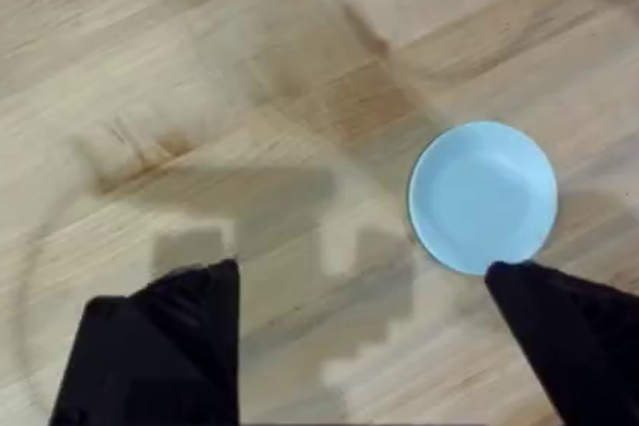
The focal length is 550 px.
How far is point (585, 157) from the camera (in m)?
0.42
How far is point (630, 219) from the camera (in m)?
0.43
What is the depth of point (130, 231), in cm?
39.6
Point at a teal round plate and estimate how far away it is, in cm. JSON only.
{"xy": [483, 190], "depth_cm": 41.2}
